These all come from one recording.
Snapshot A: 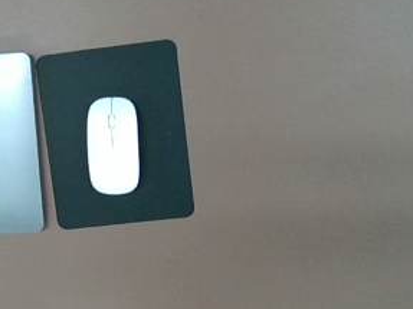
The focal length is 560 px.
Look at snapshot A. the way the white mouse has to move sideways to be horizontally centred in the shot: right.
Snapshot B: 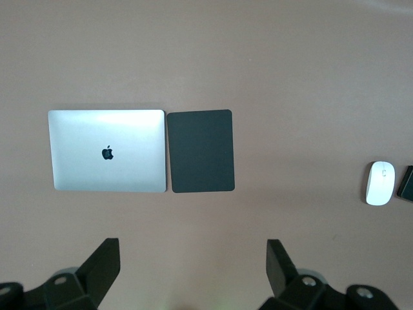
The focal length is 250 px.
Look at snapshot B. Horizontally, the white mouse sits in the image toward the right.
